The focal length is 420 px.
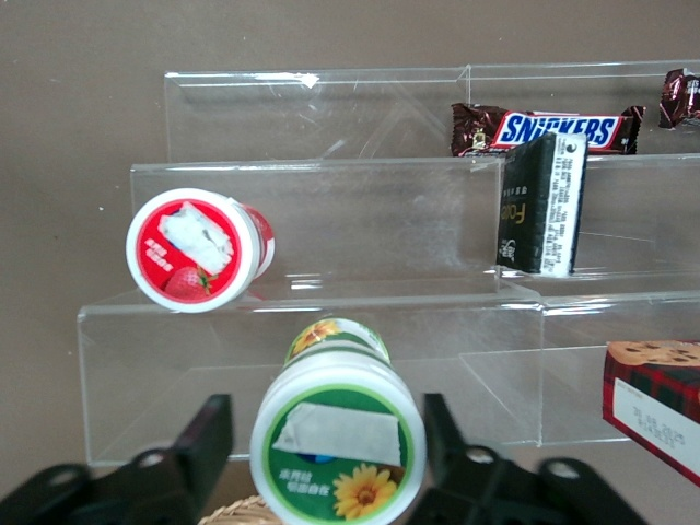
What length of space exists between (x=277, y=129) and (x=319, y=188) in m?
0.107

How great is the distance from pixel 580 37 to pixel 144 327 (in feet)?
1.303

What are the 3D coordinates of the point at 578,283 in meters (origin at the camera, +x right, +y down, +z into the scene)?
(0.190, 0.018, 0.357)

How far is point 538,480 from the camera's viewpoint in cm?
9.9

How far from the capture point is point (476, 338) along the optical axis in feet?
0.720

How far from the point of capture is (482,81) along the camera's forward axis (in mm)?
351

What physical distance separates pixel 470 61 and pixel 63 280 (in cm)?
38.4

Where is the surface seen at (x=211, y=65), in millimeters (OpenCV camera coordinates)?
(-117, -161, 340)

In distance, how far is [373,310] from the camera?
214 millimetres

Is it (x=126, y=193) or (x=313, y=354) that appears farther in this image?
(x=126, y=193)

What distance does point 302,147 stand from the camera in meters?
0.348

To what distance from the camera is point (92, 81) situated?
0.337 m

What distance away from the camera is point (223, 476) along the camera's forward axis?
1.192ft

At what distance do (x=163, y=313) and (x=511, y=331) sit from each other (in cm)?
17.6

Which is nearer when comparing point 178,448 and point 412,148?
point 178,448

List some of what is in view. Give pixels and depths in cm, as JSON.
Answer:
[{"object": "gum", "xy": [338, 436], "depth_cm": 12.4}]

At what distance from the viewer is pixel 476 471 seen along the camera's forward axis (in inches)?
3.77

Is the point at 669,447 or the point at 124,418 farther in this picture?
the point at 124,418
